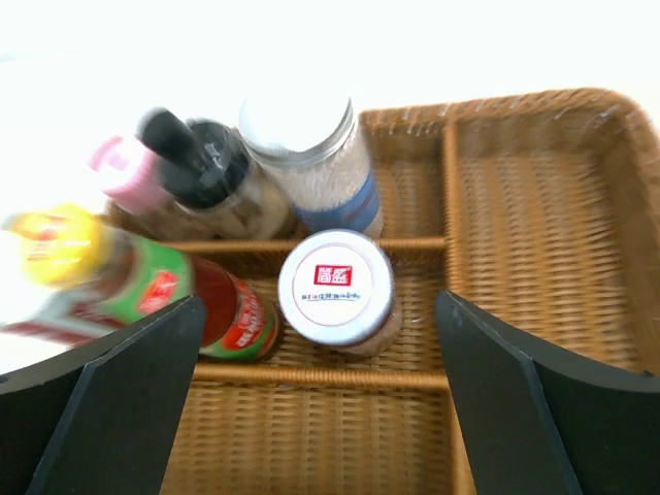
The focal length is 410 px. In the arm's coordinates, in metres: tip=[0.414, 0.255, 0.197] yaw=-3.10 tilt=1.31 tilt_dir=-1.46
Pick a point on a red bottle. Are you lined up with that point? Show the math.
Red bottle: at (143, 289)
Where the gripper would land if it went straight down: (355, 339)
Offset right in the image ≈ -0.081 m
Offset up in the image ≈ 0.015 m
Image right, in the arm's axes = (cos(yaw), sin(yaw)) = (cos(-3.10), sin(-3.10)) = (-0.999, -0.042)
Image up, in the arm's axes = (-sin(yaw), cos(yaw)) = (0.042, -0.999)
Move = offset right × image right + offset up × image up = -0.081 × (-0.999, -0.042) + 0.015 × (0.042, -0.999) = (0.082, -0.012) m
New position = tip + move = (0.414, 0.255) + (0.082, -0.012) = (0.496, 0.243) m
Length of the move = √(0.082² + (-0.012)²) = 0.083 m
Lined up (within 0.02 m)? 0.083 ≥ 0.02, so no
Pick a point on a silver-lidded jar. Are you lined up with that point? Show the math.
Silver-lidded jar: at (309, 155)
Where the gripper would land if it went straight down: (355, 339)
Offset right in the image ≈ -0.007 m
Offset up in the image ≈ 0.076 m
Image right, in the arm's axes = (cos(yaw), sin(yaw)) = (cos(-3.10), sin(-3.10)) = (-0.999, -0.042)
Image up, in the arm's axes = (-sin(yaw), cos(yaw)) = (0.042, -0.999)
Move = offset right × image right + offset up × image up = -0.007 × (-0.999, -0.042) + 0.076 × (0.042, -0.999) = (0.010, -0.076) m
New position = tip + move = (0.414, 0.255) + (0.010, -0.076) = (0.424, 0.179) m
Length of the move = √(0.010² + (-0.076)²) = 0.077 m
Lined up (within 0.02 m)? 0.077 ≥ 0.02, so no
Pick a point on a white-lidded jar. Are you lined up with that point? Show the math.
White-lidded jar: at (337, 289)
Where the gripper would land if it went straight down: (355, 339)
Offset right in the image ≈ -0.008 m
Offset up in the image ≈ 0.026 m
Image right, in the arm's axes = (cos(yaw), sin(yaw)) = (cos(-3.10), sin(-3.10)) = (-0.999, -0.042)
Image up, in the arm's axes = (-sin(yaw), cos(yaw)) = (0.042, -0.999)
Move = offset right × image right + offset up × image up = -0.008 × (-0.999, -0.042) + 0.026 × (0.042, -0.999) = (0.009, -0.026) m
New position = tip + move = (0.414, 0.255) + (0.009, -0.026) = (0.423, 0.229) m
Length of the move = √(0.009² + (-0.026)²) = 0.028 m
Lined up (within 0.02 m)? 0.028 ≥ 0.02, so no
